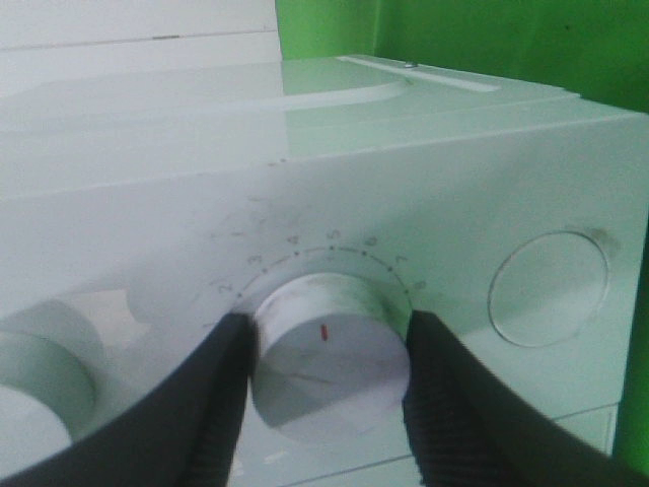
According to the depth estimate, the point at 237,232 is 11.0 cm from the camera.
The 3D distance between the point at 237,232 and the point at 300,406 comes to 3.9 cm.
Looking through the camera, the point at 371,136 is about 12.1 cm away.
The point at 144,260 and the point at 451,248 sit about 6.9 cm from each other.
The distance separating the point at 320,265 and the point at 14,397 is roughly 6.7 cm.
